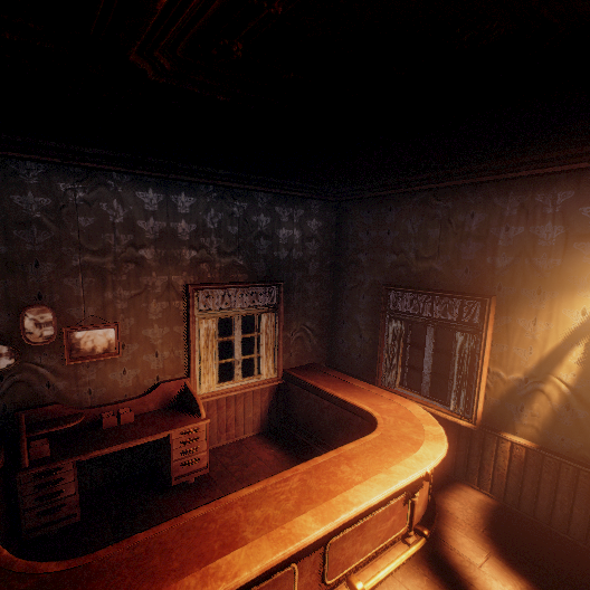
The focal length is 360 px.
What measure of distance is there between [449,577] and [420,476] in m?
0.97

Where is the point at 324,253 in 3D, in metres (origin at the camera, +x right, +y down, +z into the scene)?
(0.49, -0.71, 6.17)

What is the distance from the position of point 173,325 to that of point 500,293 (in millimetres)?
4013

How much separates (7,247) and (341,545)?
414 cm

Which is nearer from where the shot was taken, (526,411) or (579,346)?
(579,346)

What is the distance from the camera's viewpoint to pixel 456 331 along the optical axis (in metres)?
4.65

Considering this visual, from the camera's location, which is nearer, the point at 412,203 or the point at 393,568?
the point at 393,568

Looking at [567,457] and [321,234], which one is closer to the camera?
[567,457]

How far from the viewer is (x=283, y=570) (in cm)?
238

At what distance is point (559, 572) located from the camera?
334 cm

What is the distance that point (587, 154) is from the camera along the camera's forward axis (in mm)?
3565

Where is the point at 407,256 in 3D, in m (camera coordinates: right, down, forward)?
(1.58, -0.54, 5.18)

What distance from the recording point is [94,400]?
13.5ft

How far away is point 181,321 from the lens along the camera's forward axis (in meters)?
4.70

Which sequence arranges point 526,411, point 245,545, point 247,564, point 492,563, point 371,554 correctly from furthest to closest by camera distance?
point 526,411 > point 492,563 > point 371,554 > point 245,545 > point 247,564

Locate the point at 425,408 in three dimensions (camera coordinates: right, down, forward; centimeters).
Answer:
(177, 156, 491)

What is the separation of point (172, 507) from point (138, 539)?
1830 millimetres

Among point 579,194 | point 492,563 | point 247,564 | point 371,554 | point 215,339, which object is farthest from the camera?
point 215,339

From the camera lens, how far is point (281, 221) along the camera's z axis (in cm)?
553

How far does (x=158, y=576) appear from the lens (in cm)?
204

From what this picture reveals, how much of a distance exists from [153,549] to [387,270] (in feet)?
14.6

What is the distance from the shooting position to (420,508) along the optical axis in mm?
3532

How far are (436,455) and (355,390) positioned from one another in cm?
170
